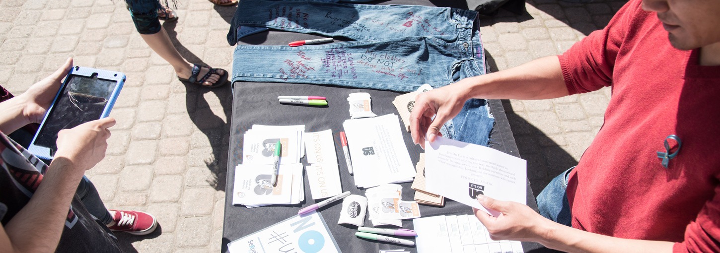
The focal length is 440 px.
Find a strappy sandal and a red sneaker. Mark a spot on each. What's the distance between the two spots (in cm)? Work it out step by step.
Strappy sandal: at (205, 77), depth ≈ 201.5 cm
Red sneaker: at (133, 222), depth ≈ 159.6 cm
Difference across the image ≈ 58.0 cm
Depth difference = 201.5 - 159.6 = 41.9 cm
Total distance = sqrt(difference across the image^2 + depth difference^2) = sqrt(58.0^2 + 41.9^2) = 71.6 cm
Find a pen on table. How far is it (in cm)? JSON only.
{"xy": [385, 238], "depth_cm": 105.4}
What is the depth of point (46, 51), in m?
2.186
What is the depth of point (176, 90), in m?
2.058
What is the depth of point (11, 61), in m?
2.147
